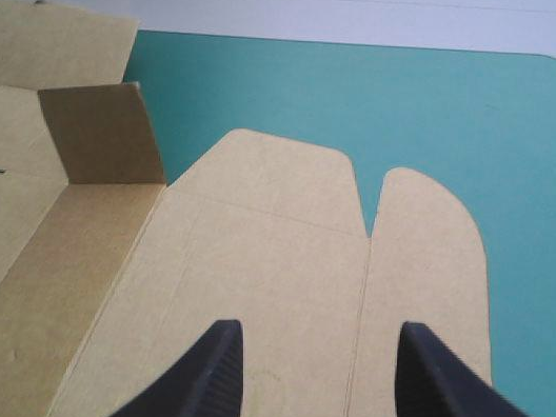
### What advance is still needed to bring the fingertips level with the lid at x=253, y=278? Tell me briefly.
The along-axis distance from the fingertips to the lid at x=253, y=278 works out to 0.279 m.

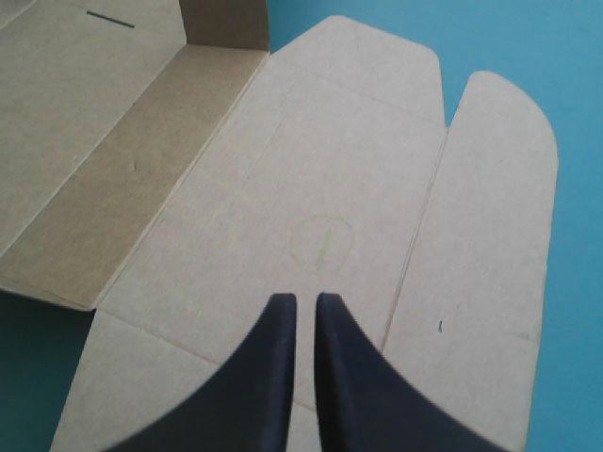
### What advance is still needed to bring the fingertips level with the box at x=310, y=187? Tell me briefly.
The along-axis distance from the fingertips to the box at x=310, y=187 works out to 0.270 m.

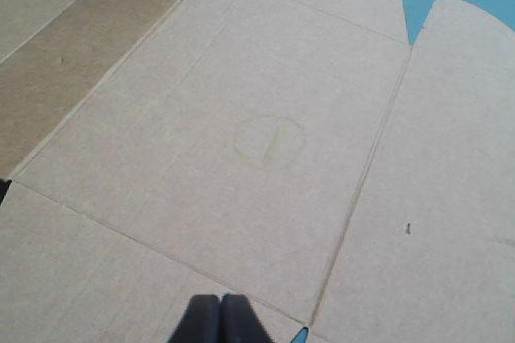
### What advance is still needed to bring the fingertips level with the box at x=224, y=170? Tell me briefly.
The along-axis distance from the fingertips to the box at x=224, y=170 works out to 0.209 m.

